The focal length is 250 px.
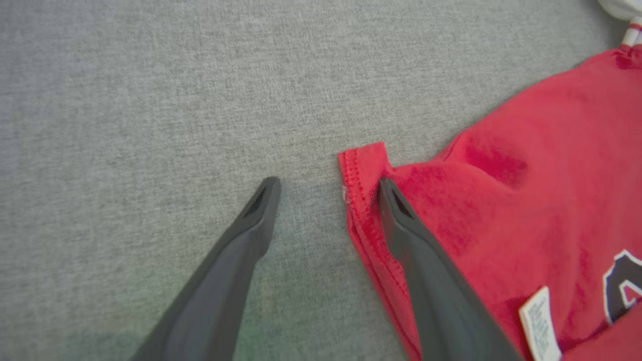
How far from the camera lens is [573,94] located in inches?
5.40

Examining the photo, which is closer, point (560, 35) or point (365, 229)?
point (365, 229)

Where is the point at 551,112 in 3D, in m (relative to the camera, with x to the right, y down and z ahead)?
(0.127, -0.031, 0.129)

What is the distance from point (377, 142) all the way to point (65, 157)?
0.128m

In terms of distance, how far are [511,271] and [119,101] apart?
0.600 feet

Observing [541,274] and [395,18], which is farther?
[395,18]

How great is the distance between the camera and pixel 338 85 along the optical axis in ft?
0.388

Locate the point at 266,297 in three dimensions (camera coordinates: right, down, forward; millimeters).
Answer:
(-21, 50, 93)

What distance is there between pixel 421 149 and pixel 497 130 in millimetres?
39

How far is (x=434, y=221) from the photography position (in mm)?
103

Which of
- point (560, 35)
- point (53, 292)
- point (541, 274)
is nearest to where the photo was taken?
point (53, 292)

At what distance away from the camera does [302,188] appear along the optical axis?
10.4cm

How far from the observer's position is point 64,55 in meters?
0.100

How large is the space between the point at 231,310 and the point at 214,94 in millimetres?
85

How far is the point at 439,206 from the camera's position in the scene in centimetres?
10.5

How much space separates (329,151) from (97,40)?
0.114m

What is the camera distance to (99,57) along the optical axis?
102mm

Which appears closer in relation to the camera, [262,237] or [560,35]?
[262,237]

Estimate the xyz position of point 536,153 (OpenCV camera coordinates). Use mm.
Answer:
(105, -7, 116)

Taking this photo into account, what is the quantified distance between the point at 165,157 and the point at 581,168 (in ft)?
0.677

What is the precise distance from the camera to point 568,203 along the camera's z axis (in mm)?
113

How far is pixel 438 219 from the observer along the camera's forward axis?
104mm

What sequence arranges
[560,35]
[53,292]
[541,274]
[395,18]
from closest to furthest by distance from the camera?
1. [53,292]
2. [541,274]
3. [395,18]
4. [560,35]
